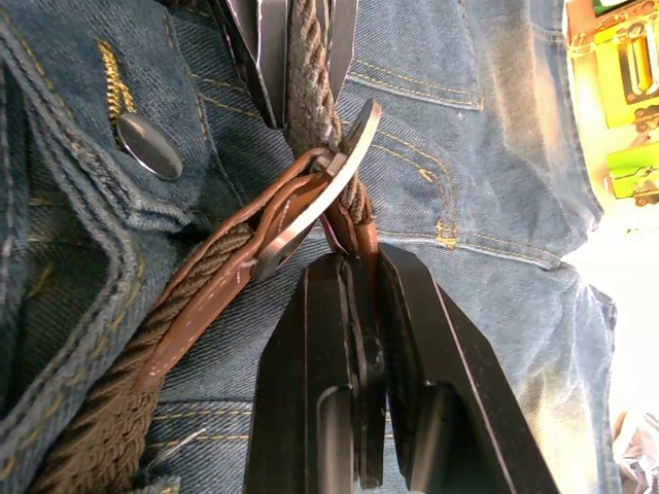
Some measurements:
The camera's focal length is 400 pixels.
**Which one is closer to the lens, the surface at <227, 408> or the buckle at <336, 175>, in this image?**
the buckle at <336, 175>

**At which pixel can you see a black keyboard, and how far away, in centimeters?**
This photo doesn't show any black keyboard.

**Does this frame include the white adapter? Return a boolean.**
false

